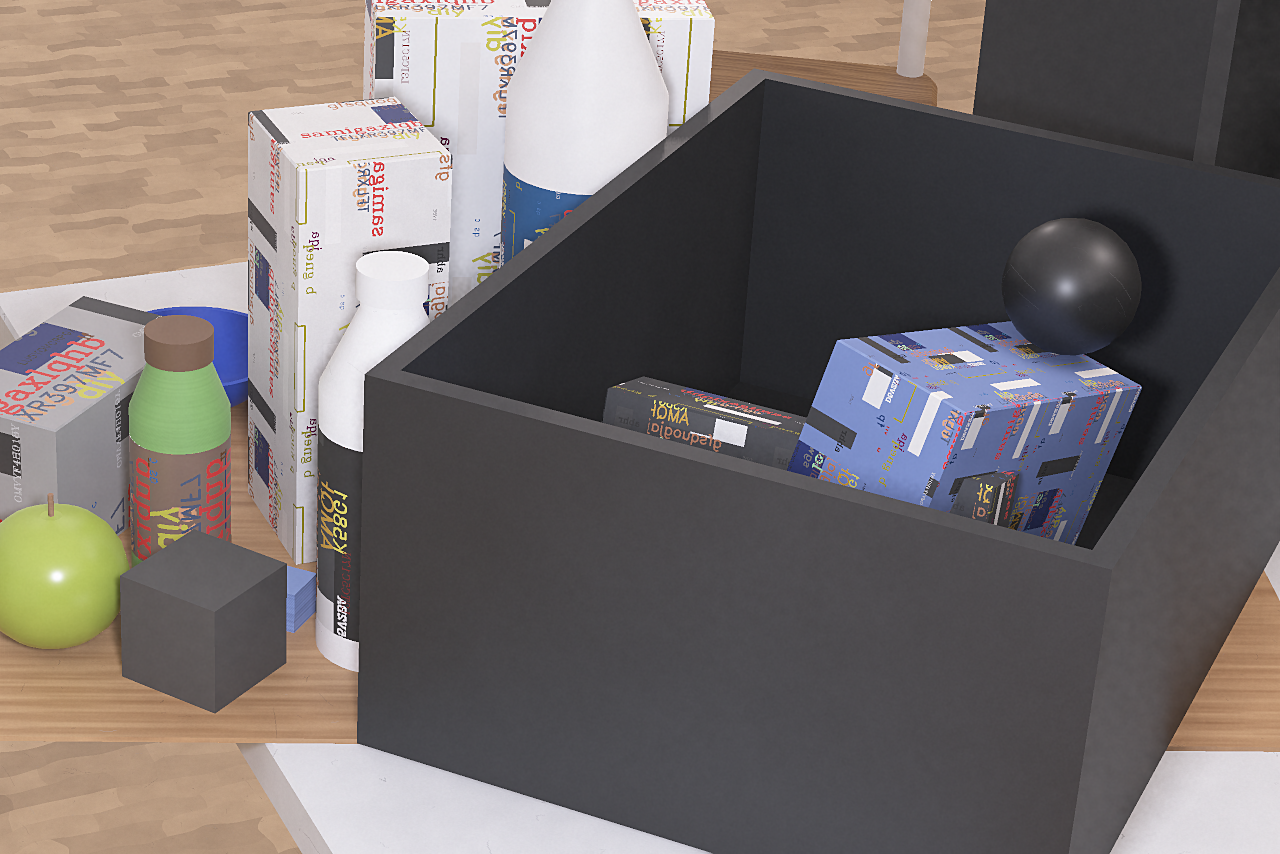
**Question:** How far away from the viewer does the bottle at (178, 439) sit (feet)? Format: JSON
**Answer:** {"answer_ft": 4.2}

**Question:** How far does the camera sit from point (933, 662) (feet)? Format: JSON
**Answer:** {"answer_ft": 3.6}

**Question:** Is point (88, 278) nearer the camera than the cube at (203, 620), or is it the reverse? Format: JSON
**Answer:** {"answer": "cube at (203, 620)"}

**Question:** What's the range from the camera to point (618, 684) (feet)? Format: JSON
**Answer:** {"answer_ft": 3.8}

